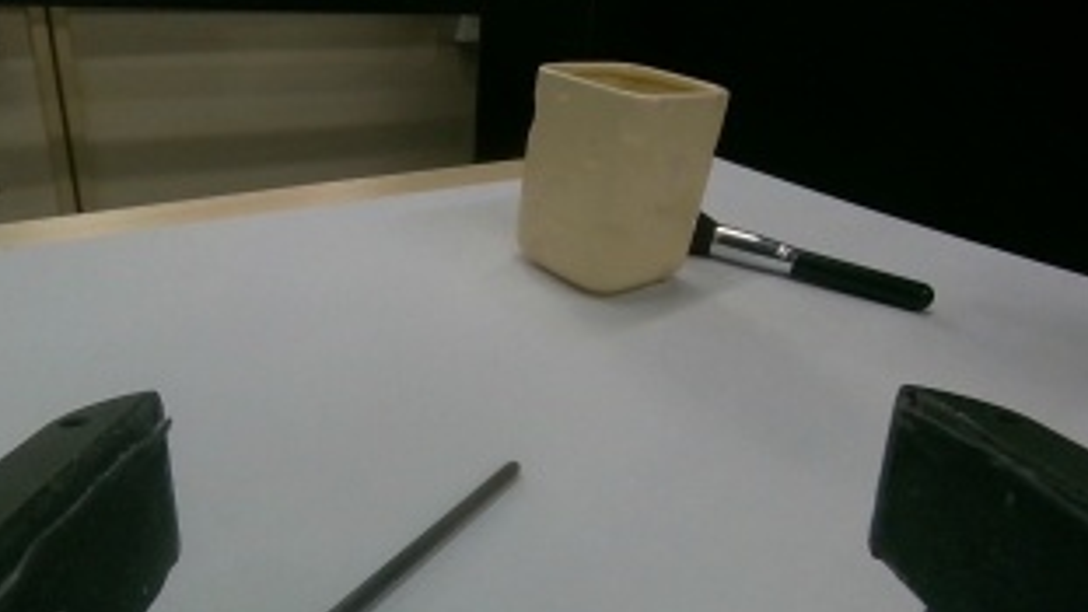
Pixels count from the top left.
Question: Using only one horizontal arrow key, which one, right or left, walks a crosshair from the handle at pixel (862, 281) onto the cup?
Options: left | right
Answer: left

Question: If paper is unrolled rightward across the image from beyond both, which of the handle or the cup vanishes under it second?
Options: the cup | the handle
Answer: the handle

